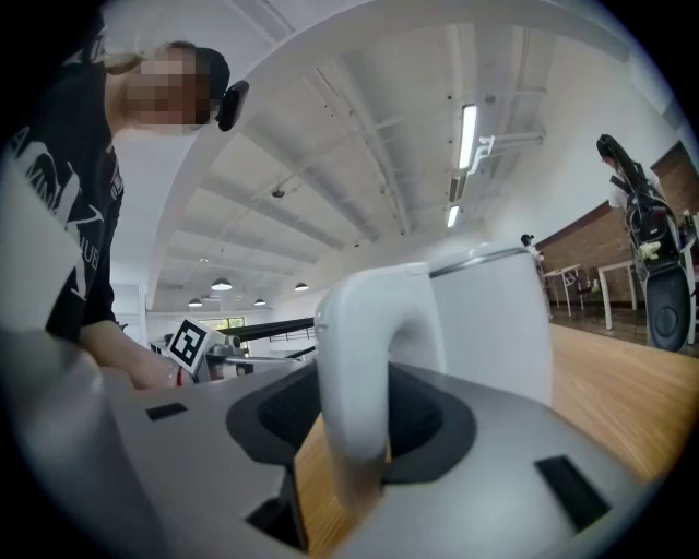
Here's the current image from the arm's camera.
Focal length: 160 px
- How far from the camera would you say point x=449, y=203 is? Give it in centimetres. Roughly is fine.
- Depth: 436 cm.
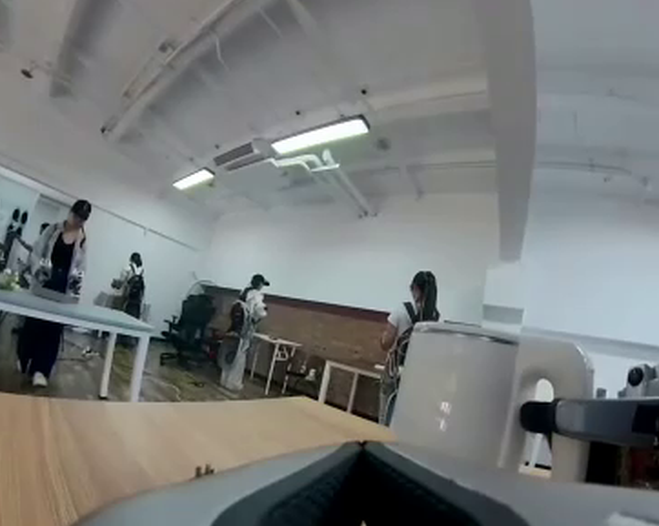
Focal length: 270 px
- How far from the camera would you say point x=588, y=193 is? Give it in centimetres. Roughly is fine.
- Depth: 255 cm.
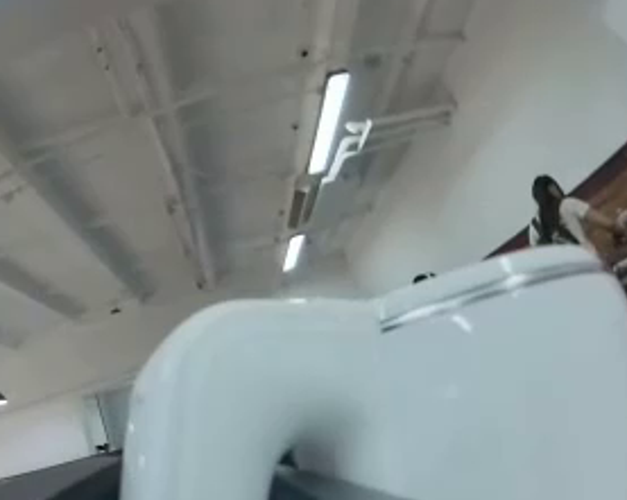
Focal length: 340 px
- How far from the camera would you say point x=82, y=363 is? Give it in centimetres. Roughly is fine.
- Depth: 532 cm.
